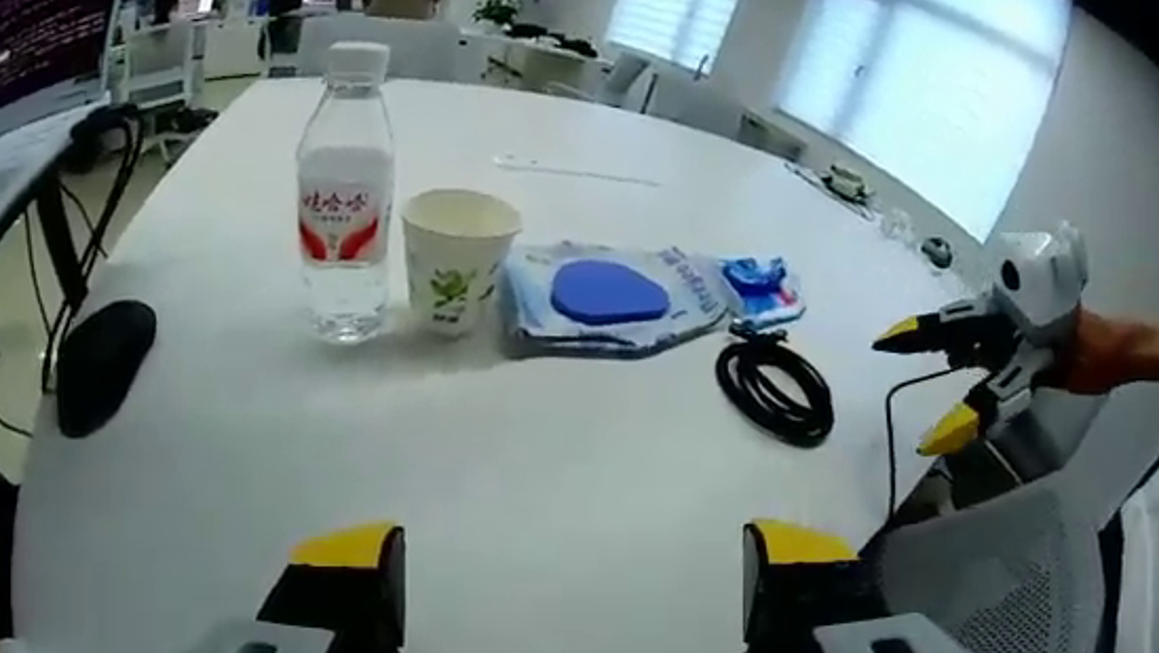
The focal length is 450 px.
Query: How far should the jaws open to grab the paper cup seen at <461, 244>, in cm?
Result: ~5.6 cm
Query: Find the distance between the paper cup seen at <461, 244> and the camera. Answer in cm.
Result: ~23.3 cm
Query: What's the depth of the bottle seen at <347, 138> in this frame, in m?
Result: ~0.177 m
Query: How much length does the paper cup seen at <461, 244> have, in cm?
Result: ~9.3 cm
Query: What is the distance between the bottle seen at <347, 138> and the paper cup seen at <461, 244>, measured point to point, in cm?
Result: ~8.5 cm
